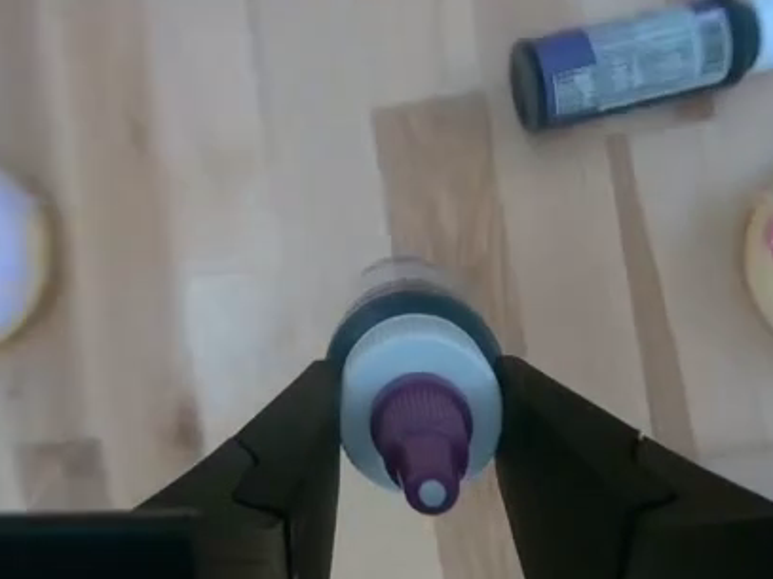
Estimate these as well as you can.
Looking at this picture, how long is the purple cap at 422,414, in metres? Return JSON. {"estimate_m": 0.020}
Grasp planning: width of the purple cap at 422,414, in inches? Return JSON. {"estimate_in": 0.5}
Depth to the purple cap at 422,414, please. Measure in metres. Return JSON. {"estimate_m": 0.091}
